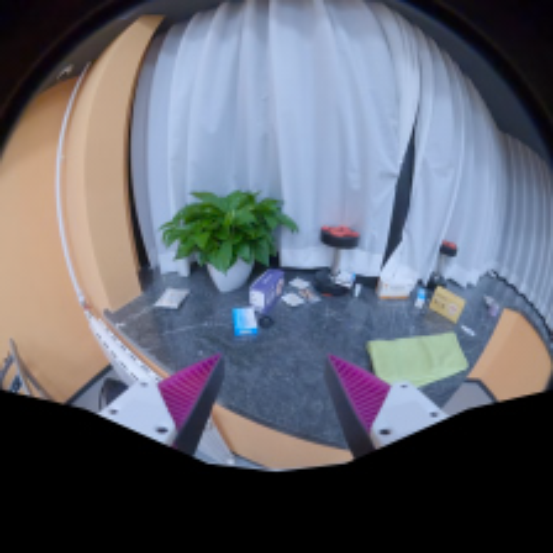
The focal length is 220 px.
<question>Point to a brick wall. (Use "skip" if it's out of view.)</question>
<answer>skip</answer>
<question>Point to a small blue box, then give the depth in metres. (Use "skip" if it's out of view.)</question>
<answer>245,319, 0.70 m</answer>
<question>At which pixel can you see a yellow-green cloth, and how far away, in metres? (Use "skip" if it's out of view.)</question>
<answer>415,359, 0.53 m</answer>
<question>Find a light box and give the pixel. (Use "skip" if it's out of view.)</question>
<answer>267,290</answer>
